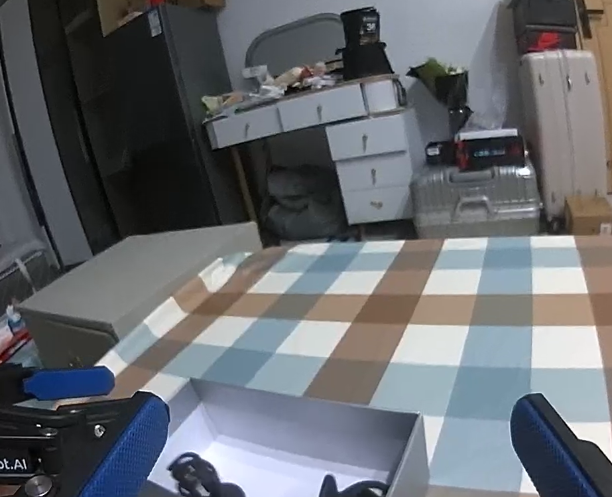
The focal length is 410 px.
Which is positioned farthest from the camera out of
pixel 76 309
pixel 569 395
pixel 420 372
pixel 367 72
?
pixel 367 72

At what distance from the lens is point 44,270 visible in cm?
157.9

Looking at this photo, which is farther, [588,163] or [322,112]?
[322,112]

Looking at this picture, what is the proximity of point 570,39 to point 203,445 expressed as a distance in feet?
5.864

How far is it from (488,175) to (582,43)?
95.6 cm

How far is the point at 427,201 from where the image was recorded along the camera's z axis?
145.5cm

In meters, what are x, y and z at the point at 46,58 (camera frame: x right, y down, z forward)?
(-1.830, -1.343, 2.248)

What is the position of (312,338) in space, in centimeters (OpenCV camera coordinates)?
(0.7, 9.6, 43.3)

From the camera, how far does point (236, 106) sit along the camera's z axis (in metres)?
1.871

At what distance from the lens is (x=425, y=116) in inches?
75.76

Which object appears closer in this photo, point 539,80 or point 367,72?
point 539,80

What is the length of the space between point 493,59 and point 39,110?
293.3 cm

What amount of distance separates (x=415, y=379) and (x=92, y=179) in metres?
2.718

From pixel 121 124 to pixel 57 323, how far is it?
189.3 cm

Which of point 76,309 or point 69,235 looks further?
point 69,235

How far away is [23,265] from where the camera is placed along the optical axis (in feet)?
4.867

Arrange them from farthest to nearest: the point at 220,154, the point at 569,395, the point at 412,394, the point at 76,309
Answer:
the point at 220,154, the point at 76,309, the point at 412,394, the point at 569,395

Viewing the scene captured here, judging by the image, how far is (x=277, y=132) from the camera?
71.70 inches

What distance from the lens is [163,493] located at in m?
0.198

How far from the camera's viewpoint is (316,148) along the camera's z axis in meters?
2.231

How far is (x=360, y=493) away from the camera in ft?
0.668

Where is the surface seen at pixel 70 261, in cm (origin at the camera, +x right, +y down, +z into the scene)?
(-188.3, 7.4, 290.7)

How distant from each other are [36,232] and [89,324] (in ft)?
10.056
